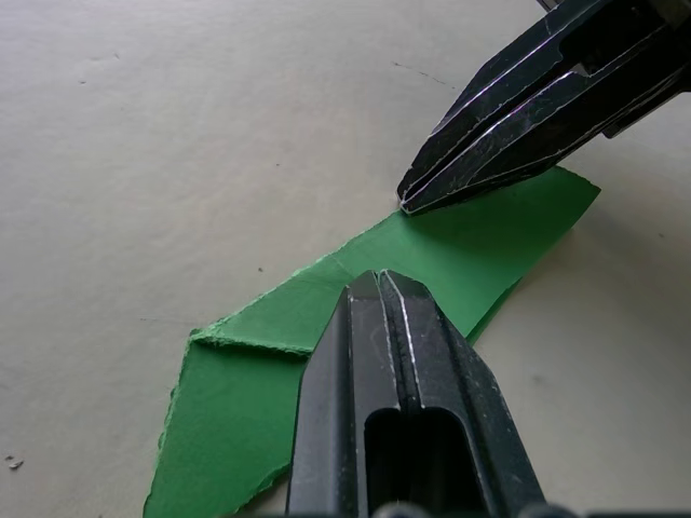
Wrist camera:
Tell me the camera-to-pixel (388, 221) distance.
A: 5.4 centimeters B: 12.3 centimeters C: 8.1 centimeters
B
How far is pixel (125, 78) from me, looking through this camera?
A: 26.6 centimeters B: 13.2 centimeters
B
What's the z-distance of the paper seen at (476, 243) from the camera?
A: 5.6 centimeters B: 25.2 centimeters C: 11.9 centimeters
C
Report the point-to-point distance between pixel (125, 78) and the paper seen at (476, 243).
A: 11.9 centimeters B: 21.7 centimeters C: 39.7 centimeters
A
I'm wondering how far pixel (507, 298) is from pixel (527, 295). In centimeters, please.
0.8 centimeters
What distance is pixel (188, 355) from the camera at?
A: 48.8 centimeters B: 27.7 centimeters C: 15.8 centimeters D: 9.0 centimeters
D
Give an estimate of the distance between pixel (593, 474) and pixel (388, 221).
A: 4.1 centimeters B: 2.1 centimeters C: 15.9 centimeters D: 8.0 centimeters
D
